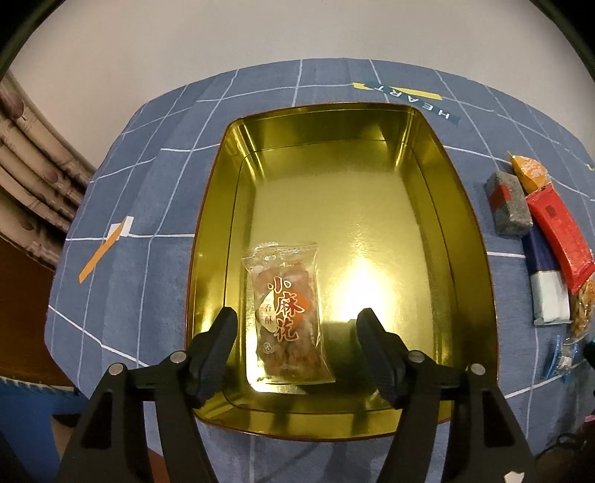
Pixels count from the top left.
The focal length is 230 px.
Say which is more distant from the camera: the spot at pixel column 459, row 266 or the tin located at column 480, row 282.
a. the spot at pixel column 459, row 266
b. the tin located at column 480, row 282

a

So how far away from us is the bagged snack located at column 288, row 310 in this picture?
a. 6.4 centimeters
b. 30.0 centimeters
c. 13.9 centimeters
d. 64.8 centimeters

c

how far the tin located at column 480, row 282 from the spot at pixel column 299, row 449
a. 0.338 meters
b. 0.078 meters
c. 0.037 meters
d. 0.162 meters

d

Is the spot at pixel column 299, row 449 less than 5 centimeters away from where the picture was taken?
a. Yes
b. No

b

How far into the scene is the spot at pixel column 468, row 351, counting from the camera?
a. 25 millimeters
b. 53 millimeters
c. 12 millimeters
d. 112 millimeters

d

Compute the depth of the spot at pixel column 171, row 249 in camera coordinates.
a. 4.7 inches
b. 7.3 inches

b

